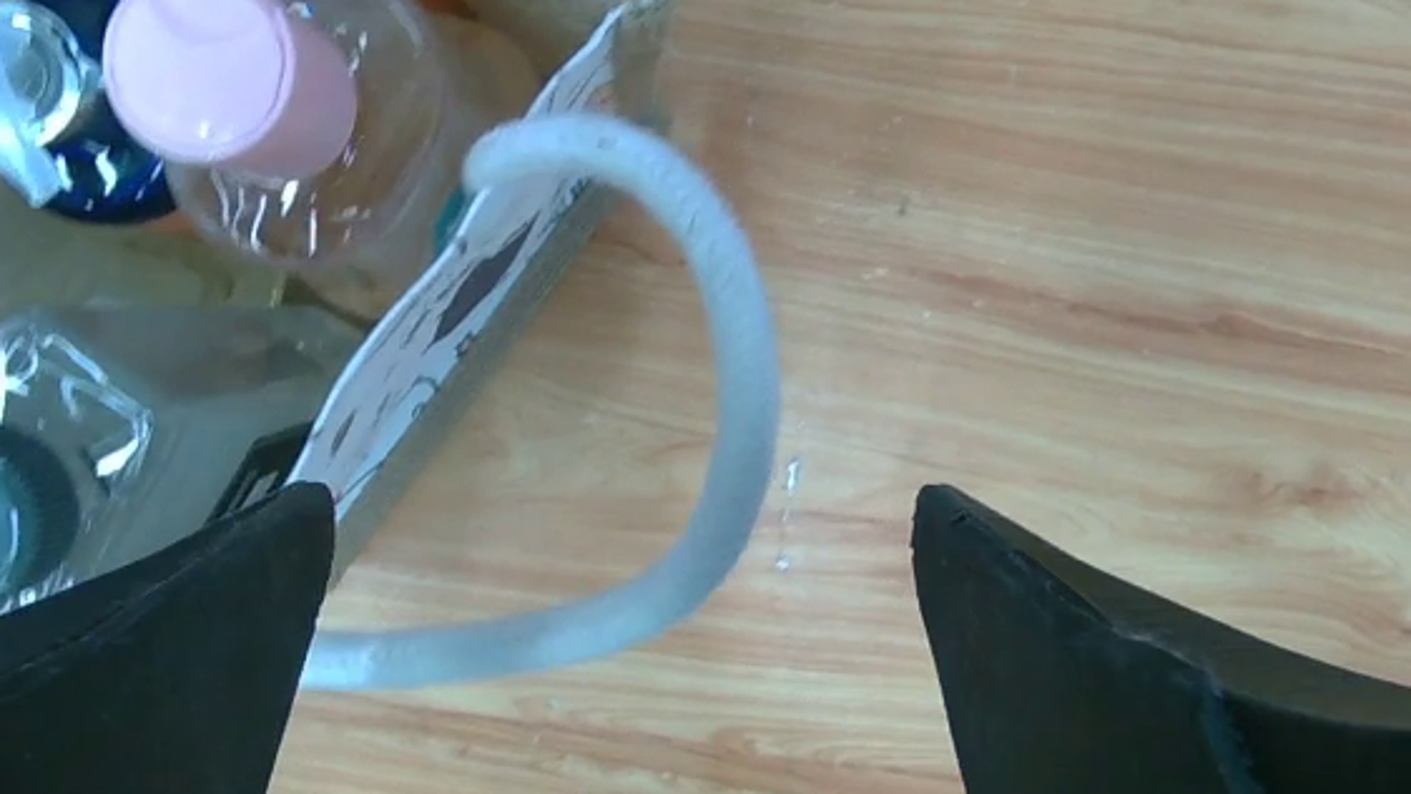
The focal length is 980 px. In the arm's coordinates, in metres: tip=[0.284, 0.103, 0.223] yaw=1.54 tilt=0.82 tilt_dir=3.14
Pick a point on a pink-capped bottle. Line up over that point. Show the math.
Pink-capped bottle: at (312, 111)
Spot straight below the gripper: (654, 408)
Gap right in the image: about -0.051 m
Gap up in the image: about 0.063 m
Image right, in the arm's axes = (cos(yaw), sin(yaw)) = (cos(1.54), sin(1.54)) = (0.031, 1.000)
Image up, in the arm's axes = (-sin(yaw), cos(yaw)) = (-1.000, 0.031)
Move = gap right * image right + gap up * image up = -0.051 * (0.031, 1.000) + 0.063 * (-1.000, 0.031) = (-0.065, -0.049) m
Target = tip + move = (0.284, 0.103) + (-0.065, -0.049) = (0.219, 0.054) m
Distance to move = sqrt((-0.065)^2 + (-0.049)^2) = 0.081 m
Lined up before the move (within 0.02 m)? 0.081 >= 0.02, so no
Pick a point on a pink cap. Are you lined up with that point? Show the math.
Pink cap: at (219, 76)
Spot straight below the gripper: (654, 408)
Gap right in the image: about -0.061 m
Gap up in the image: about 0.066 m
Image right, in the arm's axes = (cos(yaw), sin(yaw)) = (cos(1.54), sin(1.54)) = (0.031, 1.000)
Image up, in the arm's axes = (-sin(yaw), cos(yaw)) = (-1.000, 0.031)
Move = gap right * image right + gap up * image up = -0.061 * (0.031, 1.000) + 0.066 * (-1.000, 0.031) = (-0.068, -0.059) m
Target = tip + move = (0.284, 0.103) + (-0.068, -0.059) = (0.216, 0.044) m
Distance to move = sqrt((-0.068)^2 + (-0.059)^2) = 0.090 m
Lined up (within 0.02 m)? 0.090 >= 0.02, so no
